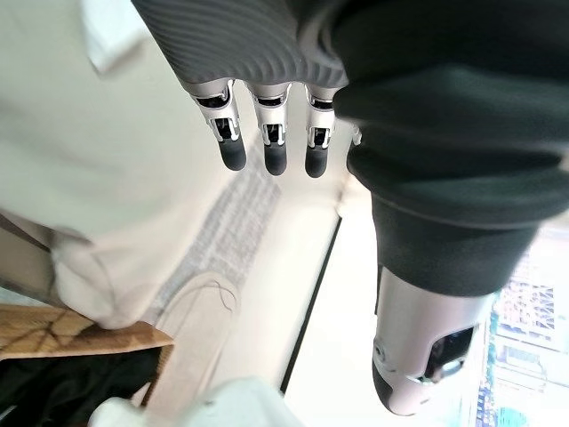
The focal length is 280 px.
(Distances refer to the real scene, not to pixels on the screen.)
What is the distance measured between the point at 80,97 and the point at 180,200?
0.482 feet

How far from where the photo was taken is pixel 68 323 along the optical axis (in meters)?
0.52

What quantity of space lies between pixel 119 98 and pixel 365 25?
0.931 feet

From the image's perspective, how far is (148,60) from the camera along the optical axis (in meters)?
0.26

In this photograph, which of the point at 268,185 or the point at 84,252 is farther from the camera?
the point at 268,185

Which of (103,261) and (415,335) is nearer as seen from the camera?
(415,335)

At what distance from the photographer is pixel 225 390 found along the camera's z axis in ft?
0.90

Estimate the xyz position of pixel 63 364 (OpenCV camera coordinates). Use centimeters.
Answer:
(-40.3, 24.1, 49.5)

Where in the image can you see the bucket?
(84, 338)

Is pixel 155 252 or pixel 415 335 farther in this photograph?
pixel 155 252

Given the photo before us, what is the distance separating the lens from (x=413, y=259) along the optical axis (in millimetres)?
69

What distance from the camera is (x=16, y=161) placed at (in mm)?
251

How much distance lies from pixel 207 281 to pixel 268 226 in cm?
44.5

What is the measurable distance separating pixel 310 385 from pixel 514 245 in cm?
211.8

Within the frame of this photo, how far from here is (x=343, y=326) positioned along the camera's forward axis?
2.04 m

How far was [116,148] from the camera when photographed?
28.0cm

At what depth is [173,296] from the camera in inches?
36.35

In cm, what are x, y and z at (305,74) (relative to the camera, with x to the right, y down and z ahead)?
(0.4, -4.5, 8.0)
